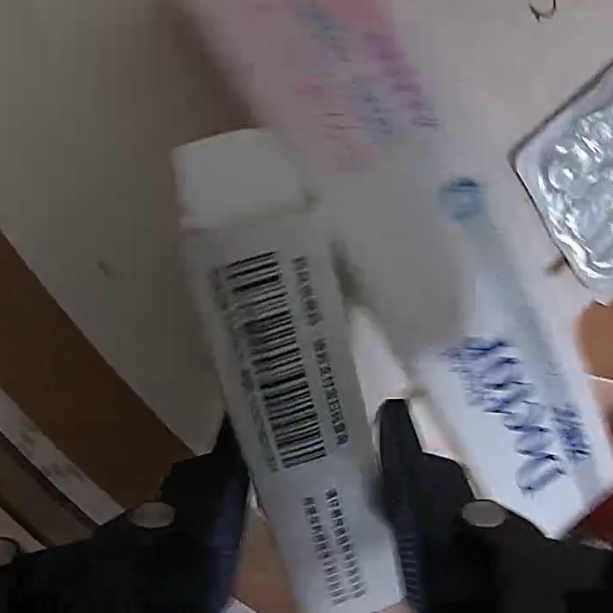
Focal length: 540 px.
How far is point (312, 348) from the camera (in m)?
0.091
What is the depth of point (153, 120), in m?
0.124
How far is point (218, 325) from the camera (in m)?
0.088
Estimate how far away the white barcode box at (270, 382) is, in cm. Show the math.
Actual size ~ 2.3 cm
Endpoints: (224, 395), (353, 359)
Apparent size = sqrt((353 - 224)**2 + (395 - 359)**2) = 134 px
Depth = focal length * actual size / apparent size = 540 * 2.3 / 134 = 9.3 cm
